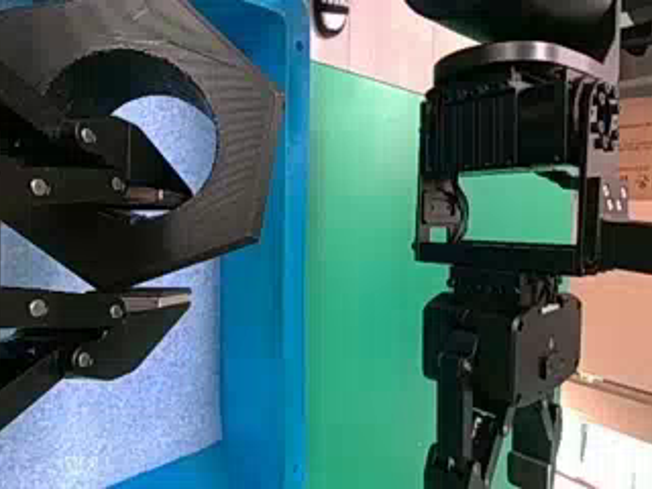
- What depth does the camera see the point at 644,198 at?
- Around 200 cm.
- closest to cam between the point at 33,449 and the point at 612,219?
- The point at 612,219.
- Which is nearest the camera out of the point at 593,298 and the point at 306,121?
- The point at 306,121.
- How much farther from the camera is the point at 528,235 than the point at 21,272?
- Around 46 cm.
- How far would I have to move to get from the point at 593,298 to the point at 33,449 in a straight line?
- Around 235 cm.
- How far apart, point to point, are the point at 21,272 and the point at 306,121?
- Around 21 cm.
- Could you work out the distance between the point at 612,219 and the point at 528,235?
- Around 62 cm.
